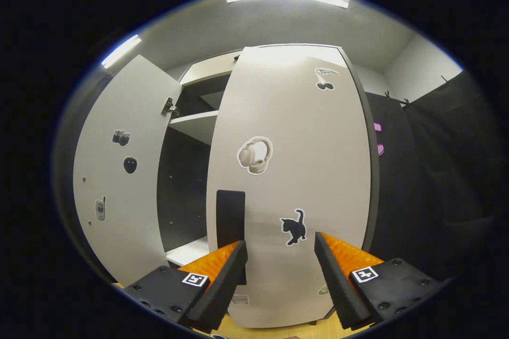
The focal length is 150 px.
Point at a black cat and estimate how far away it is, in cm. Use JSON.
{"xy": [294, 227], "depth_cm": 21.2}
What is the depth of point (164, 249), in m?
0.327
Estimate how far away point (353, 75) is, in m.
0.259
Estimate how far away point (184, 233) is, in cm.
45.4
